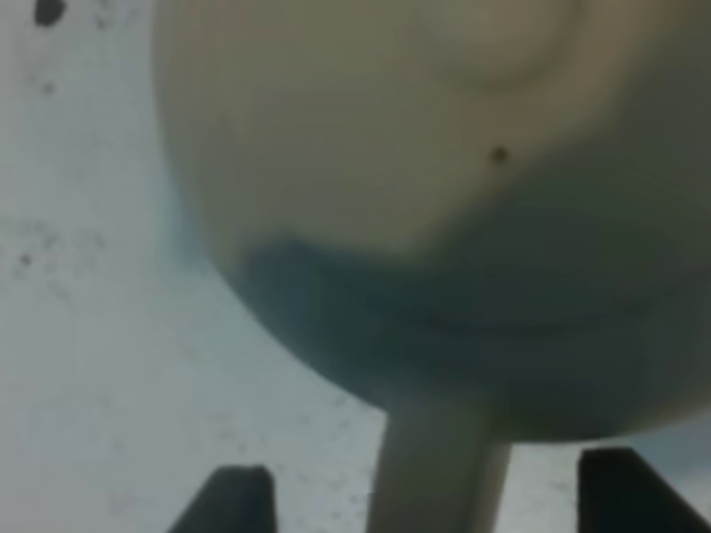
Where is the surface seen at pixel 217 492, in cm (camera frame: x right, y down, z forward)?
(-1.4, 2.2, 11.0)

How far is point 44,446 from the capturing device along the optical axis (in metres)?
0.197

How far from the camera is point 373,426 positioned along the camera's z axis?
0.185m

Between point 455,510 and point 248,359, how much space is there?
0.072 metres

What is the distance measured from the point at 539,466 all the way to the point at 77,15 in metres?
0.106

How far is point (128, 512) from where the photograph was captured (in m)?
0.195

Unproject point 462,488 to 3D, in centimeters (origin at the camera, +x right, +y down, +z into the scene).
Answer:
(1.2, 2.4, 12.2)

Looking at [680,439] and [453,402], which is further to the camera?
[680,439]

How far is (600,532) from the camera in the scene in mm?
105

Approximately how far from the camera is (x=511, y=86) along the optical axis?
0.374ft

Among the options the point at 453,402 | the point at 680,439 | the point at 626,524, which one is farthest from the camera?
the point at 680,439

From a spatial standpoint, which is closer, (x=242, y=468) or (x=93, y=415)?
(x=242, y=468)

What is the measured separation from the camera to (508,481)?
0.181m

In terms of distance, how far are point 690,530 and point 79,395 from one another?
124 mm

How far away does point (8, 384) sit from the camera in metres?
0.196

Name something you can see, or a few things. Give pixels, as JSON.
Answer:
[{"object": "teapot", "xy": [513, 104]}]

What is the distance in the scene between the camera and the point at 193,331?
188 millimetres

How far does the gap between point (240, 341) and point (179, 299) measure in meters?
0.013
